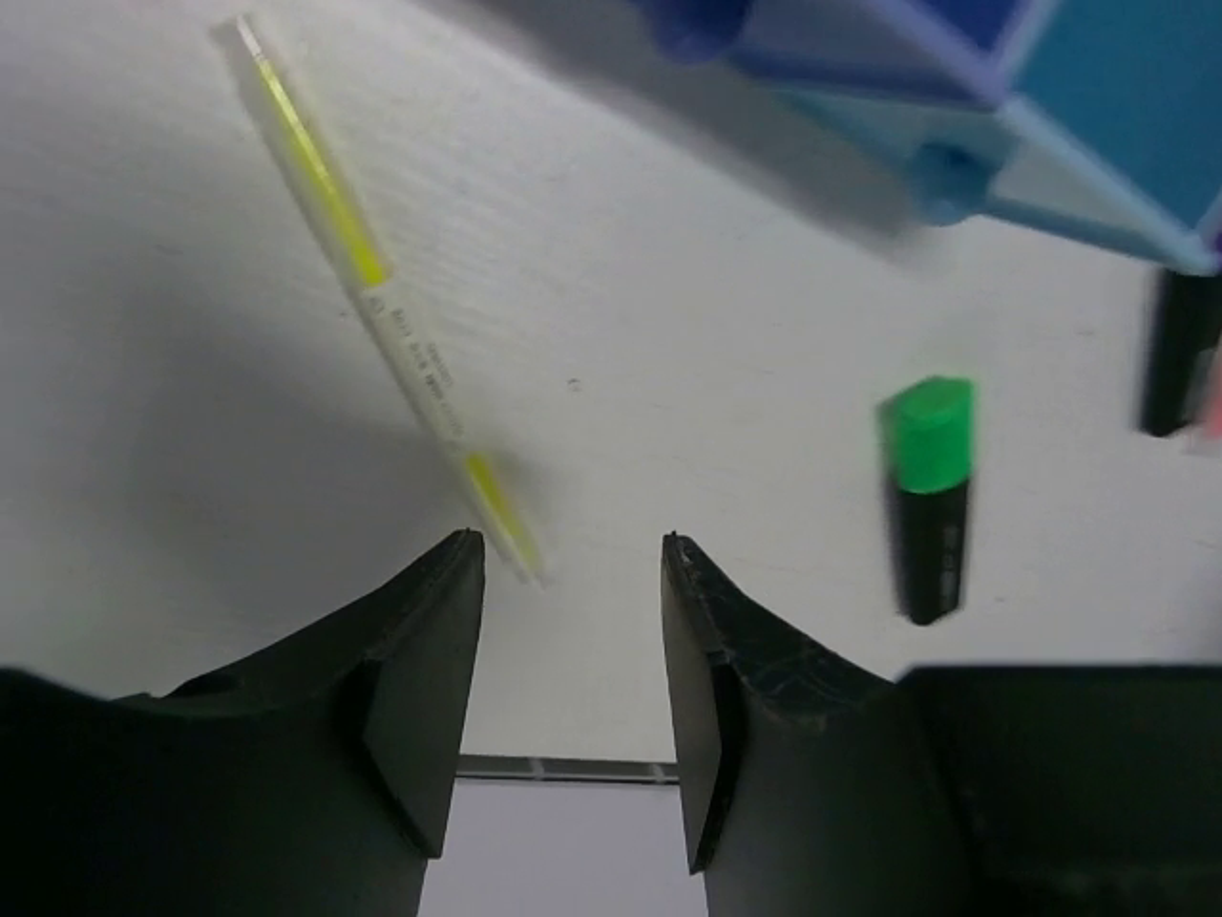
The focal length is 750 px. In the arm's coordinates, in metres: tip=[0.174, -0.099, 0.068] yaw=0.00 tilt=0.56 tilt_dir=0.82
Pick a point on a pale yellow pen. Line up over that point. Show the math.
Pale yellow pen: at (379, 295)
Going straight down, the gripper lands at: (491, 433)
Offset right in the image ≈ -0.024 m
Offset up in the image ≈ 0.040 m
Image right, in the arm's axes = (cos(yaw), sin(yaw)) = (cos(0.00), sin(0.00)) = (1.000, 0.000)
Image up, in the arm's axes = (-sin(yaw), cos(yaw)) = (0.000, 1.000)
Move = offset right * image right + offset up * image up = -0.024 * (1.000, 0.000) + 0.040 * (0.000, 1.000) = (-0.024, 0.040) m
New position = tip + move = (0.174, -0.099) + (-0.024, 0.040) = (0.150, -0.059) m
Distance to move = sqrt((-0.024)^2 + 0.040^2) = 0.047 m
Lined up already (within 0.02 m)? 0.047 >= 0.02, so no
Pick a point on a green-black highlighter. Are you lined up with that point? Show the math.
Green-black highlighter: at (930, 415)
Going straight down, the gripper lands at: (491, 433)
Offset right in the image ≈ 0.134 m
Offset up in the image ≈ -0.010 m (measured in the arm's xy plane; from this camera angle, the point appears above the landing spot)
Image right, in the arm's axes = (cos(yaw), sin(yaw)) = (cos(0.00), sin(0.00)) = (1.000, 0.000)
Image up, in the arm's axes = (-sin(yaw), cos(yaw)) = (0.000, 1.000)
Move = offset right * image right + offset up * image up = 0.134 * (1.000, 0.000) + (-0.010) * (0.000, 1.000) = (0.134, -0.010) m
New position = tip + move = (0.174, -0.099) + (0.134, -0.010) = (0.308, -0.109) m
Distance to move = sqrt(0.134^2 + (-0.010)^2) = 0.134 m
Lined up (within 0.02 m)? 0.134 >= 0.02, so no
